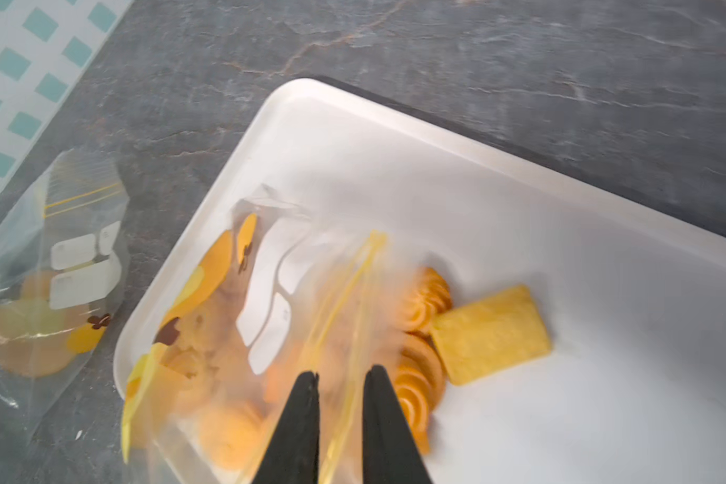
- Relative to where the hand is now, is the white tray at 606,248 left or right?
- Right!
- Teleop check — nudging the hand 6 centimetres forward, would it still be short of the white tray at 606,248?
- yes
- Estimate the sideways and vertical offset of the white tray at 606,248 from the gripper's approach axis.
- Right by 14.9 centimetres, then down by 2.4 centimetres
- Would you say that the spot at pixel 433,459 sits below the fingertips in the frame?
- Yes
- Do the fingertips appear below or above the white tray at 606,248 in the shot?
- Below
